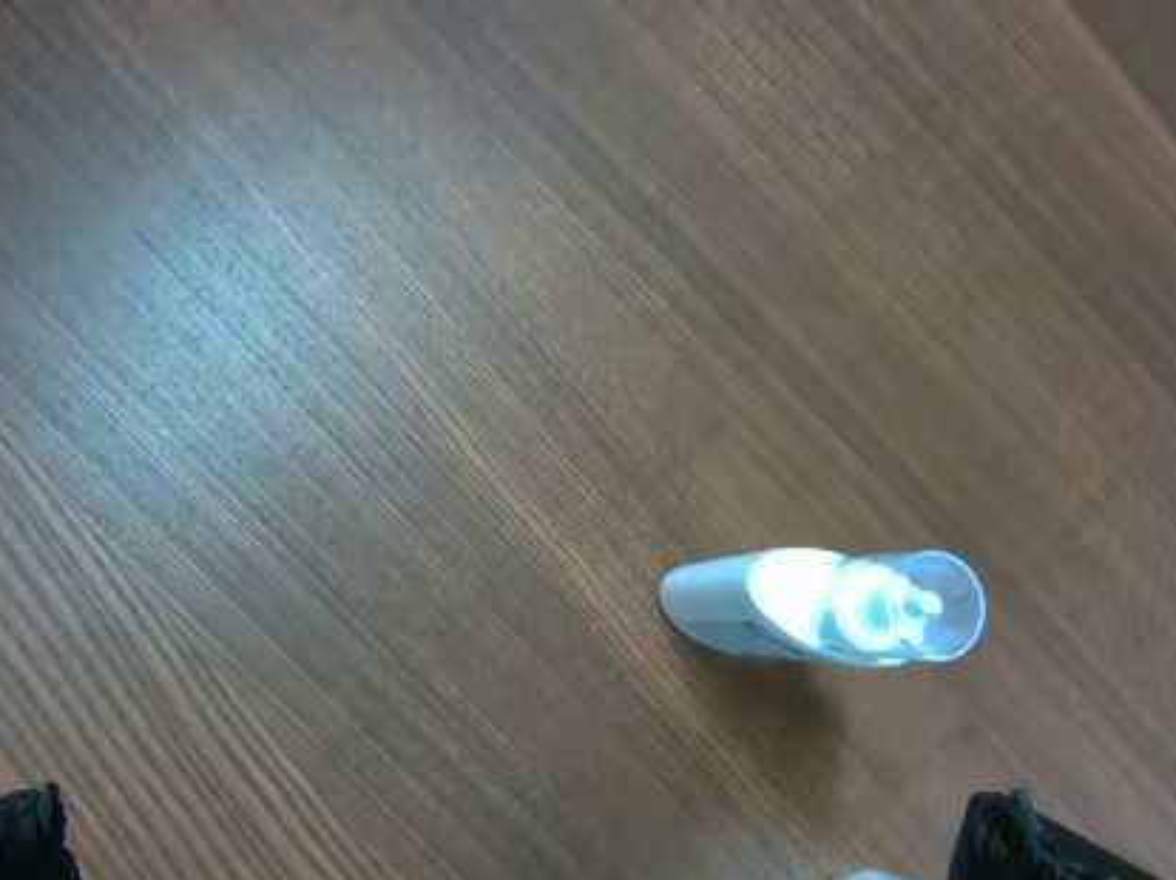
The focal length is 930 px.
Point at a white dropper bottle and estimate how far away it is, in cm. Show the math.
Location: (793, 600)
Opposite edges: (822, 656), (824, 551)
Size in pixels = √((824 - 822)² + (656 - 551)²) = 105 px
True size ≈ 3.2 cm
Depth = focal length × true size / size in pixels = 930 × 3.2 / 105 = 28.3 cm
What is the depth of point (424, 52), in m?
0.385
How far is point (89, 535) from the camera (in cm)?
33.7
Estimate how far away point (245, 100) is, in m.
0.367
